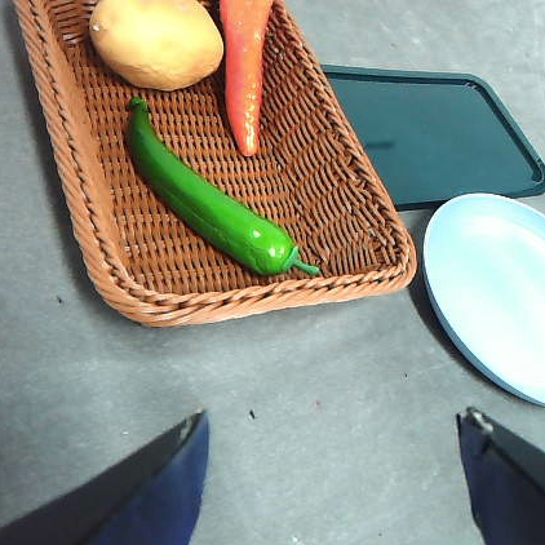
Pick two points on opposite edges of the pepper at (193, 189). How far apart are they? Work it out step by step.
Real size: about 14.0 cm
Edge pixels: (127, 128), (283, 272)
Apparent size = sqrt((283 - 127)^2 + (272 - 128)^2) = 212 px
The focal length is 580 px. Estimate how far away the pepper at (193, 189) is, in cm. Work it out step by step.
Distance from the camera = focal length * real size / apparent size = 580 * 14.0 / 212 = 38.3 cm
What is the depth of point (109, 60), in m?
0.380
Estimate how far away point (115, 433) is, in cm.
30.0
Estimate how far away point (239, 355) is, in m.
0.352
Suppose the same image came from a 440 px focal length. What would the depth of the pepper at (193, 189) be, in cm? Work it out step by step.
Distance from the camera = focal length * real size / apparent size = 440 * 14.0 / 212 = 29.1 cm
